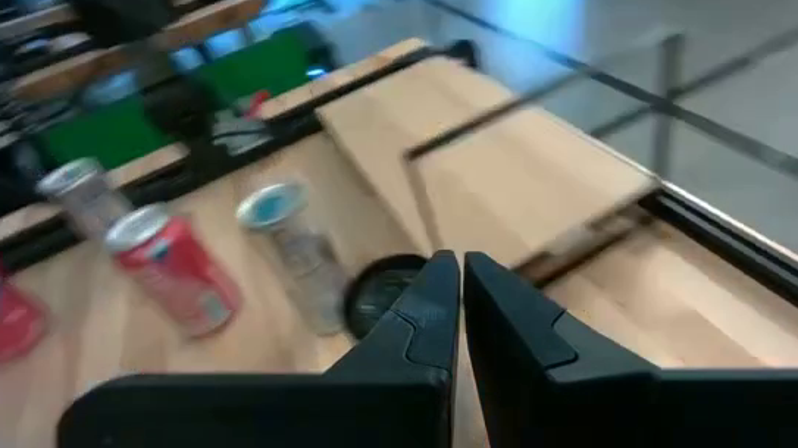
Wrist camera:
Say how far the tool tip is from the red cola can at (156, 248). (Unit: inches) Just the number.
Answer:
14.0
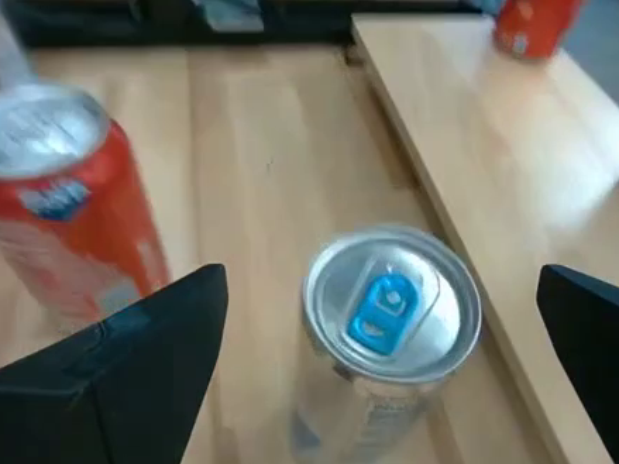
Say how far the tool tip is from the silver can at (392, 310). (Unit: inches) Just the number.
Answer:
1.0
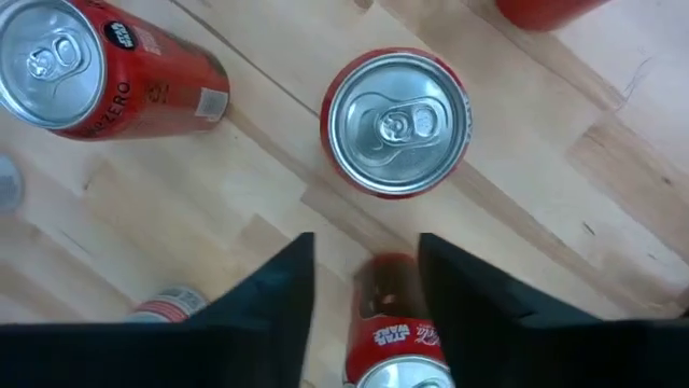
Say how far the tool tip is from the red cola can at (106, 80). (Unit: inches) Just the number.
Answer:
5.2
